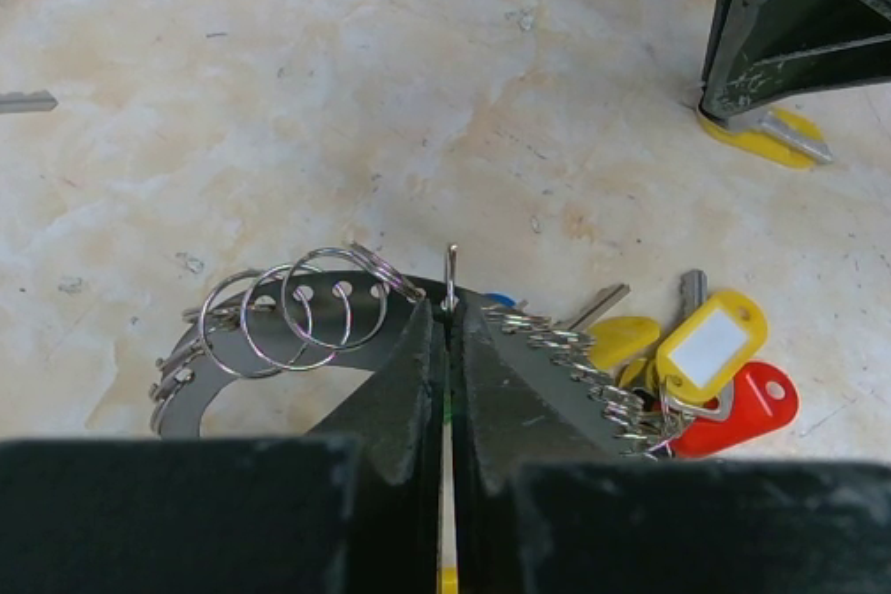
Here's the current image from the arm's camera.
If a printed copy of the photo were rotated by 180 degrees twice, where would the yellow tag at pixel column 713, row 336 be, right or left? Right.
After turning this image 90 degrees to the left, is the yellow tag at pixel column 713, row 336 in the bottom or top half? Top.
